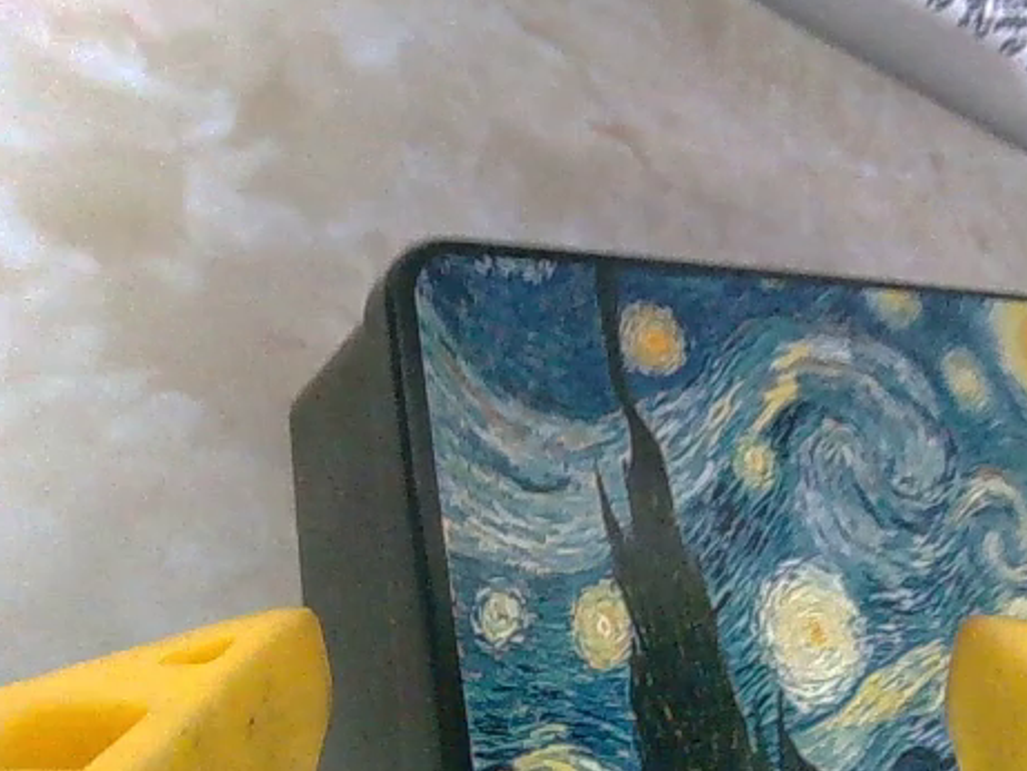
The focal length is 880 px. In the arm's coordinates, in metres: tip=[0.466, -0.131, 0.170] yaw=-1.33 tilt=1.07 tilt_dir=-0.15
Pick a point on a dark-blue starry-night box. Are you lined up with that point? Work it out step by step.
Dark-blue starry-night box: pixel (780, 464)
Going straight down, the gripper lands at: (401, 703)
Offset right in the picture ≈ 0.082 m
Offset up in the picture ≈ 0.057 m
Picture right, in the arm's axes = (cos(yaw), sin(yaw)) = (cos(-1.33), sin(-1.33)) = (0.238, -0.971)
Picture up, in the arm's axes = (-sin(yaw), cos(yaw)) = (0.971, 0.238)
Move = offset right × picture right + offset up × picture up = 0.082 × (0.238, -0.971) + 0.057 × (0.971, 0.238) = (0.075, -0.066) m
Goal = tip + move = (0.466, -0.131) + (0.075, -0.066) = (0.541, -0.197) m
Distance to move = √(0.075² + (-0.066)²) = 0.100 m
Lined up (within 0.02 m)? 0.100 ≥ 0.02, so no
